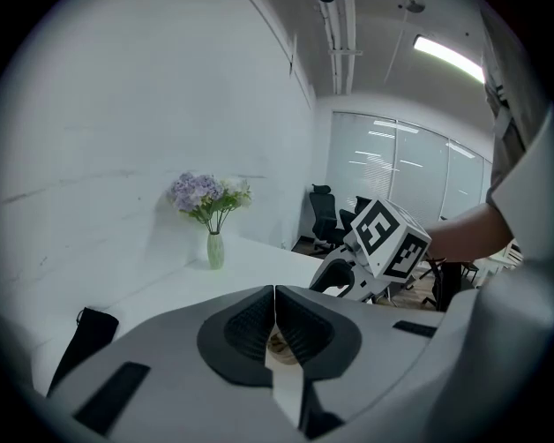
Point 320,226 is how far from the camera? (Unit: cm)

Around 167.4 cm.

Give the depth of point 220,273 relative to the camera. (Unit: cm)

Around 40.6 cm.

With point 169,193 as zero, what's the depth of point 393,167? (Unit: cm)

Around 127.8 cm.

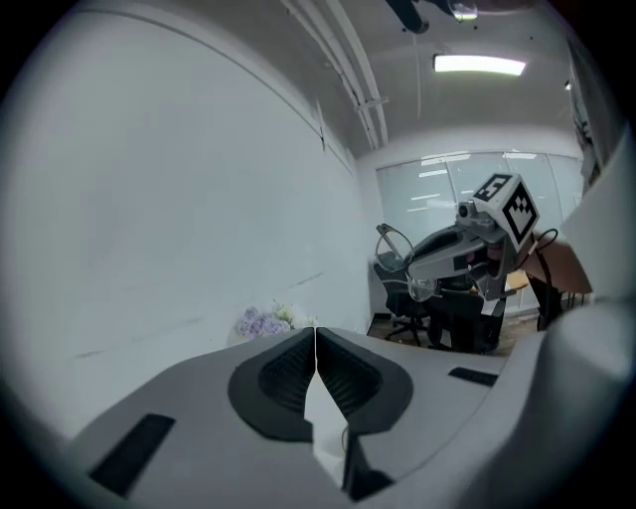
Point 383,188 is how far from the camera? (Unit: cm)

Around 200.9 cm.

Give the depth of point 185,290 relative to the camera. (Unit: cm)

Around 28.0 cm.

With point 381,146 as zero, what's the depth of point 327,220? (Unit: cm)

Around -86.4 cm.

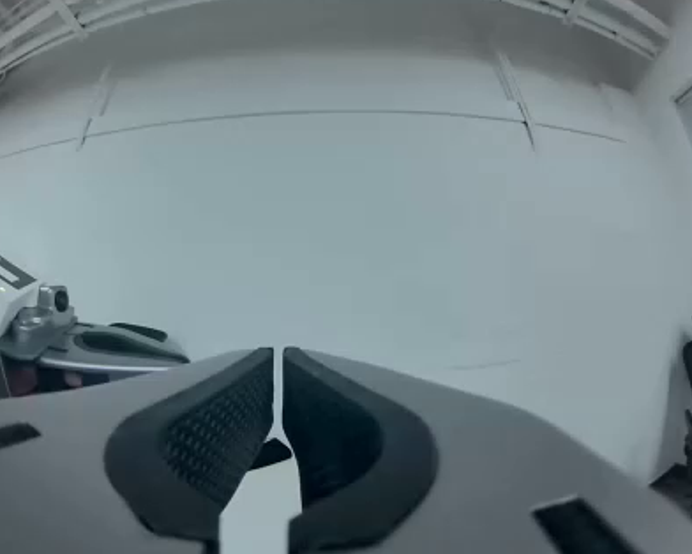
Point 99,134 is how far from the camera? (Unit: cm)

Around 89.9 cm.

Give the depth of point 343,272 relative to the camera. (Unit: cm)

Around 97.3 cm.

